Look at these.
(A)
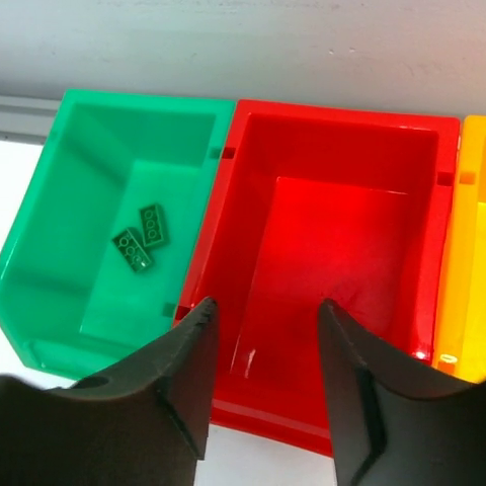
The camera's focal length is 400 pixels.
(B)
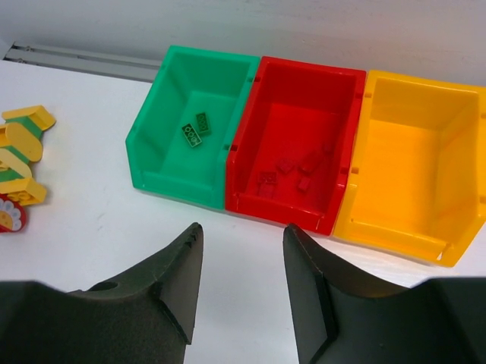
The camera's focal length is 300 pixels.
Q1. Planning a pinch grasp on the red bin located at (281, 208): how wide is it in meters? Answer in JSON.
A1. {"estimate_m": 0.120}

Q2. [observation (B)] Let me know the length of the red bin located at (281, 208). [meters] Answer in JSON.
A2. {"estimate_m": 0.183}

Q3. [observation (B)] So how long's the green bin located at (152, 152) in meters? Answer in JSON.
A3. {"estimate_m": 0.184}

